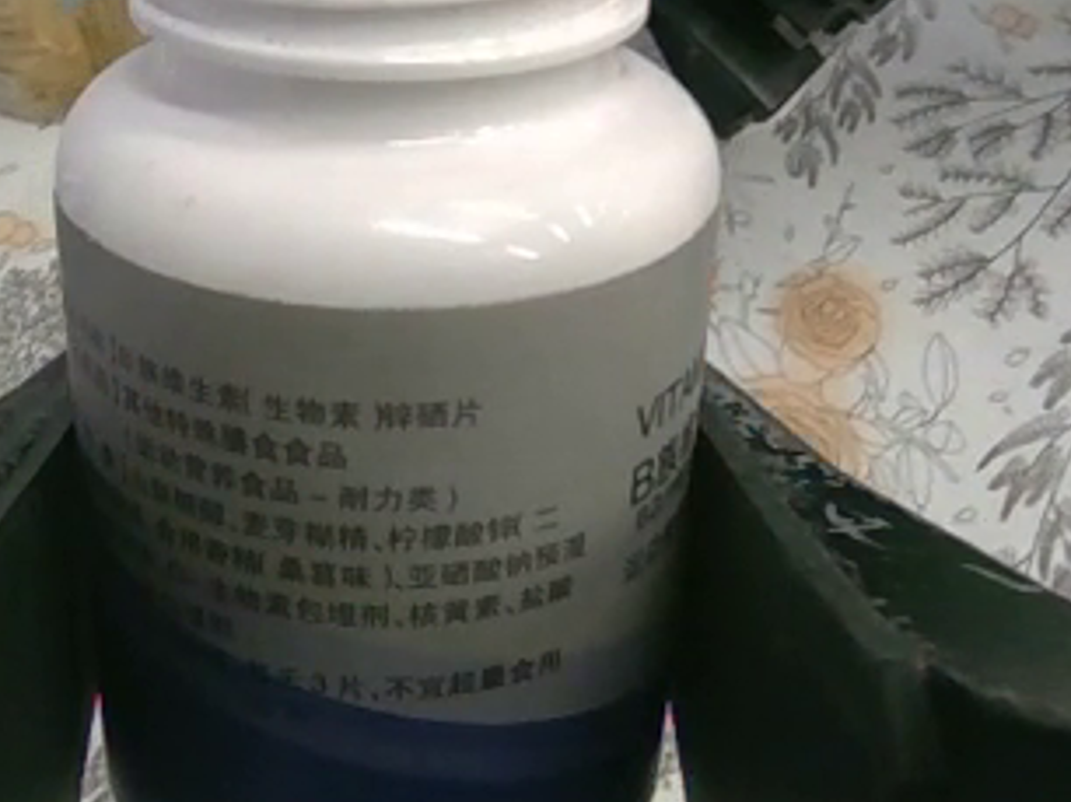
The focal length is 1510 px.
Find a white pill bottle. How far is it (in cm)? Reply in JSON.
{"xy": [383, 166], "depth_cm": 9.3}
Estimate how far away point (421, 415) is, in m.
0.095
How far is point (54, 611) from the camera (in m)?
0.116
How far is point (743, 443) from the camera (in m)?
0.115
